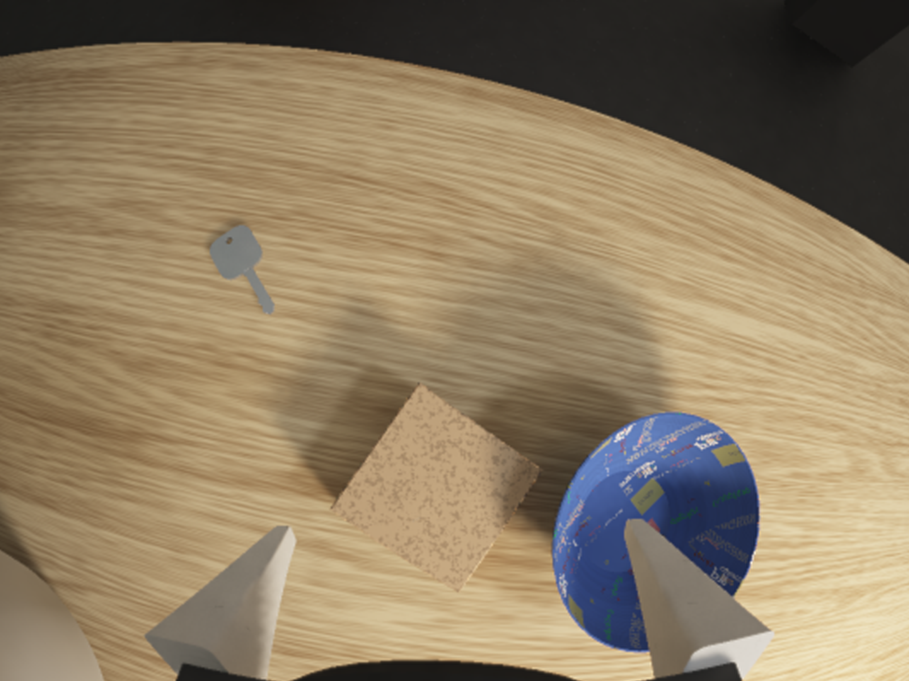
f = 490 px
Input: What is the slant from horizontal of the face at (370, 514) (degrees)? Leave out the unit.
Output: 0
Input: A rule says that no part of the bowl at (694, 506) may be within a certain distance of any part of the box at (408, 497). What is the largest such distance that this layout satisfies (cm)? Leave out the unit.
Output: 1.5
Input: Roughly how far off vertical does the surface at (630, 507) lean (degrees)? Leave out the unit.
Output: 90
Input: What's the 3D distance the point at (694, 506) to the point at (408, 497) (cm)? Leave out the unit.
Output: 16.4
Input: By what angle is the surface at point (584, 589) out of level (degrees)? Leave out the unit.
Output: 53
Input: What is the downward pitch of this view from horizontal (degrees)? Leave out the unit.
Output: 77
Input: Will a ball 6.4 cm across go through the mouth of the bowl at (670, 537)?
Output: yes
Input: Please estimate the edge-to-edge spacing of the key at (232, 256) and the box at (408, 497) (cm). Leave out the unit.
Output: 8.3
